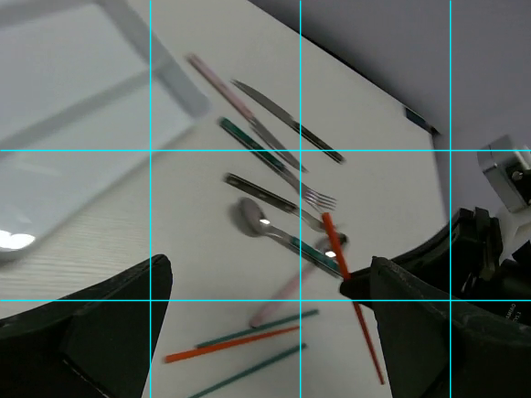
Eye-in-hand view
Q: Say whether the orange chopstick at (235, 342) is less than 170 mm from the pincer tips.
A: Nope
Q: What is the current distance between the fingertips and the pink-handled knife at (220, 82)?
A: The Euclidean distance from the gripper fingertips to the pink-handled knife at (220, 82) is 412 mm.
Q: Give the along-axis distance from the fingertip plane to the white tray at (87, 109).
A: The forward distance from the fingertips along the approach axis to the white tray at (87, 109) is 240 mm.
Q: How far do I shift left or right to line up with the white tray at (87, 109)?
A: The arm's lateral step to align the jaws with the white tray at (87, 109) is 197 mm to the left.
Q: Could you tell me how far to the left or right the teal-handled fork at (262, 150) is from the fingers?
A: The off-center distance of the teal-handled fork at (262, 150) from the gripper centerline is 25 mm to the left.
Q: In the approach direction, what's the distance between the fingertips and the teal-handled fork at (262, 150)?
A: For the fingertips to be even with the teal-handled fork at (262, 150), the arm must advance 319 mm.
